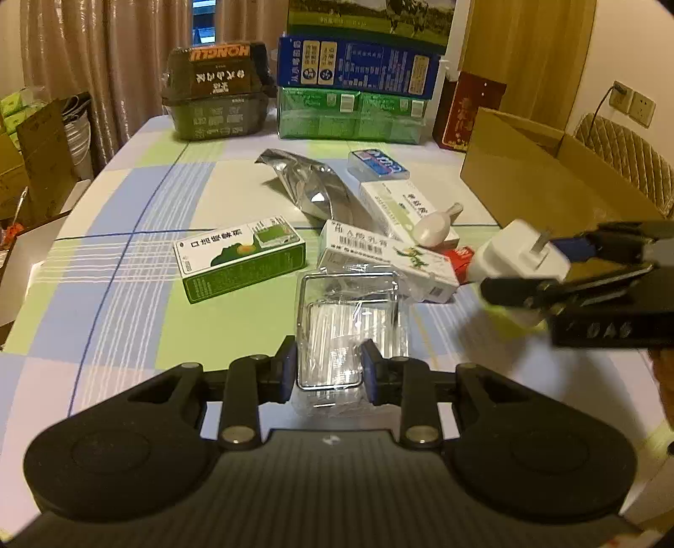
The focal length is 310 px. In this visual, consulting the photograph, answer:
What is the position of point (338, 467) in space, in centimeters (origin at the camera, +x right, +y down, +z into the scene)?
(0.1, 3.8, 5.2)

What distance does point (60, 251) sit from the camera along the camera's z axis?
0.909ft

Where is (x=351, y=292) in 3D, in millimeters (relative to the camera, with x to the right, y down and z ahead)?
(11, 12, 166)

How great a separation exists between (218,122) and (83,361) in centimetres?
43.5

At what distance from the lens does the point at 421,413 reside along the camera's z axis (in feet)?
0.224

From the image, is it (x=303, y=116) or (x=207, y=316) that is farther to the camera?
(x=303, y=116)

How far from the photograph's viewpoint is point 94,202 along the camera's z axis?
0.347 meters

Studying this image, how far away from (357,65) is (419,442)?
53.7 centimetres

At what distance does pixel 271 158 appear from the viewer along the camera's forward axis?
1.179ft

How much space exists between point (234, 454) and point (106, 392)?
0.673 ft

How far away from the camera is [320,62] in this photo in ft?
1.418

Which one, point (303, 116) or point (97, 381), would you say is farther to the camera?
point (303, 116)

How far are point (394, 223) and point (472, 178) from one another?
21.7 cm

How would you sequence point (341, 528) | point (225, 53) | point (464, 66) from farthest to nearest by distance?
point (464, 66) → point (225, 53) → point (341, 528)

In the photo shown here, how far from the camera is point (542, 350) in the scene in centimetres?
24.5

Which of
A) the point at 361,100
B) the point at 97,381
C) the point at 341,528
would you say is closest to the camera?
the point at 341,528

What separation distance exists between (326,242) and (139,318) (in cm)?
17.4

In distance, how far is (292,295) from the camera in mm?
274

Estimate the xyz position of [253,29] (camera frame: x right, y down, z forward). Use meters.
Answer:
(-0.352, -1.083, 1.089)

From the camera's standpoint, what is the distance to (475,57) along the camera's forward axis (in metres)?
0.606

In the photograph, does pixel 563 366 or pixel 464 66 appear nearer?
pixel 563 366

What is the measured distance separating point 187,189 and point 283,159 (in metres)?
0.142

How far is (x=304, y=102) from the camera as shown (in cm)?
47.1
